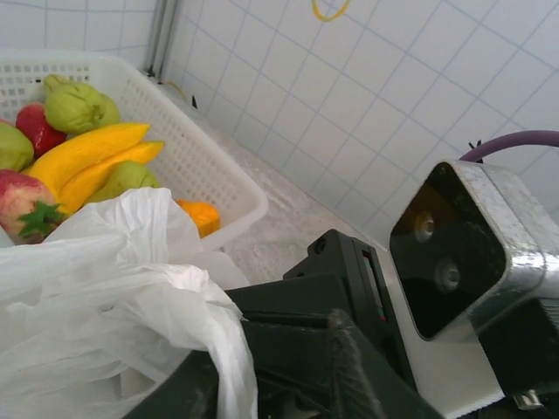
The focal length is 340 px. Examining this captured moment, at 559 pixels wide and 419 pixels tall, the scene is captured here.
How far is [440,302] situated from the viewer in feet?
0.311

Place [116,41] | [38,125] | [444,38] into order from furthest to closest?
[116,41] → [444,38] → [38,125]

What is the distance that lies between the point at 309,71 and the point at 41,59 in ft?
1.377

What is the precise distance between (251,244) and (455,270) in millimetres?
425

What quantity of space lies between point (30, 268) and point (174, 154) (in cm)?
39.3

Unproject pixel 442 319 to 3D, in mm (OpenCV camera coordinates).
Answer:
(45, 30, 93)

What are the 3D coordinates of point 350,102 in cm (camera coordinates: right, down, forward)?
(13.3, -20.0, 62.9)

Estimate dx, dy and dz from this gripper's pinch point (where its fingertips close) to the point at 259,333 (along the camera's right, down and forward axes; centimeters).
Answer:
(-0.7, 0.4, 0.8)

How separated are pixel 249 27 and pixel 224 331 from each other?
68.0 centimetres

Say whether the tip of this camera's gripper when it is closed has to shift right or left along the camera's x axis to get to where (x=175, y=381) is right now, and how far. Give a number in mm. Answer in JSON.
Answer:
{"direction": "left", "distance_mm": 20}

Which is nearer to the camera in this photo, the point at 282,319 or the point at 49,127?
the point at 282,319

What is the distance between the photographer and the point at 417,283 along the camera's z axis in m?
0.106

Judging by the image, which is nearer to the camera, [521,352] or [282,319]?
[521,352]

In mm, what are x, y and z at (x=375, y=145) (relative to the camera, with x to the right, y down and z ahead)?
(182, -124, 644)

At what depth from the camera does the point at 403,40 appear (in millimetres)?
549

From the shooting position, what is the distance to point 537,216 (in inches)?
3.37

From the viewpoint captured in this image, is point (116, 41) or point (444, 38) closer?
point (444, 38)

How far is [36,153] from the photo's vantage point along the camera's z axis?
0.409 m

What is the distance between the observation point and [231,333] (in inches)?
3.40

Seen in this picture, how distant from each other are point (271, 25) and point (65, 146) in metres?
0.430

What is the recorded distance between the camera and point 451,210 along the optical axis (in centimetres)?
9.4

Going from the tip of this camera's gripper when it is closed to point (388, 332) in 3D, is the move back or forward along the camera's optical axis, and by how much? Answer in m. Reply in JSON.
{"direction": "forward", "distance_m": 0.030}

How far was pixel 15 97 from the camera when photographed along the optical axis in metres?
0.425

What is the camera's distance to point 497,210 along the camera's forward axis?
0.084 metres

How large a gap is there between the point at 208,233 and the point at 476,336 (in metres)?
0.347

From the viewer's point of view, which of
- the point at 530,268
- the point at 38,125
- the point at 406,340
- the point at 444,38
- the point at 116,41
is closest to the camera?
the point at 530,268

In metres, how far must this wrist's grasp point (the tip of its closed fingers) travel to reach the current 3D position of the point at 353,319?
0.034
